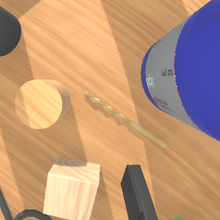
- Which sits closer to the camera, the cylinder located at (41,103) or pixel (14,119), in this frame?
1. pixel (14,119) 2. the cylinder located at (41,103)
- 2
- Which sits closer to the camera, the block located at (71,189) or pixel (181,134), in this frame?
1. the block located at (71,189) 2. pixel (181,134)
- 1
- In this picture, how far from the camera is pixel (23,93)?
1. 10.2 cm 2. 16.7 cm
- 1
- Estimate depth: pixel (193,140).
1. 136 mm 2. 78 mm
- 1
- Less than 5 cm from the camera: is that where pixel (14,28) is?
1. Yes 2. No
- 2
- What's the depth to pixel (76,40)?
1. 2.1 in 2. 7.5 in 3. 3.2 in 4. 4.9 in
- 4
